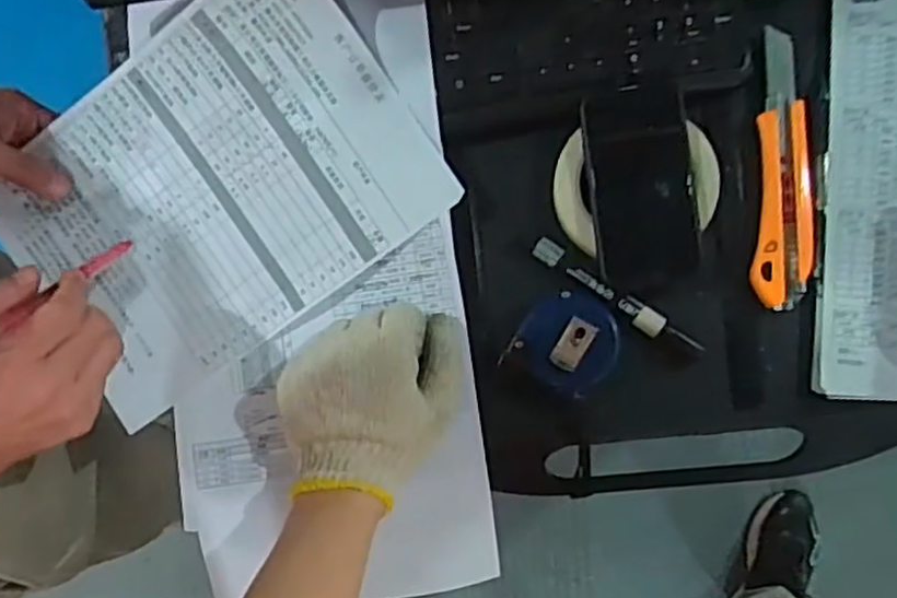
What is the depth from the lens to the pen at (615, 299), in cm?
52.5
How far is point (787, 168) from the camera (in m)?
0.509
